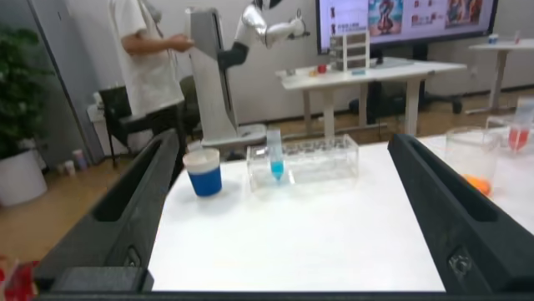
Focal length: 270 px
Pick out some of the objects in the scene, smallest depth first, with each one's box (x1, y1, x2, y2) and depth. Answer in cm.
- clear plastic cup: [445, 127, 501, 196], 43.4 cm
- orange ball: [463, 175, 491, 196], 45.0 cm
- blue paper cup: [184, 149, 222, 197], 54.0 cm
- tube with blue liquid: [267, 130, 285, 181], 55.9 cm
- white drawer organizer: [330, 31, 370, 72], 207.9 cm
- black chair: [99, 76, 200, 168], 231.2 cm
- large monitor: [316, 0, 498, 54], 289.2 cm

